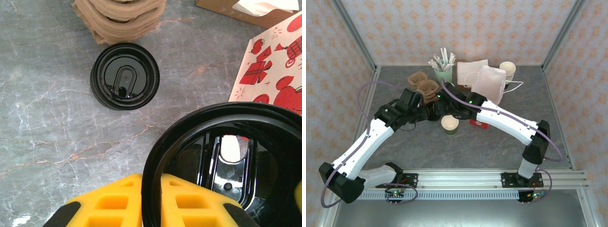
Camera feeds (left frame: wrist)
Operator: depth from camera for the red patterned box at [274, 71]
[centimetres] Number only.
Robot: 29.8
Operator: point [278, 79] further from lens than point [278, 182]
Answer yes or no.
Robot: yes
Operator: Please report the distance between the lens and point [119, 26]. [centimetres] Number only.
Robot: 22.4
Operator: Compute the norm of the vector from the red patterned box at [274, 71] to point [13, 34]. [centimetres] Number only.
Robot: 40.1
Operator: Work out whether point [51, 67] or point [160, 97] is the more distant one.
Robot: point [160, 97]
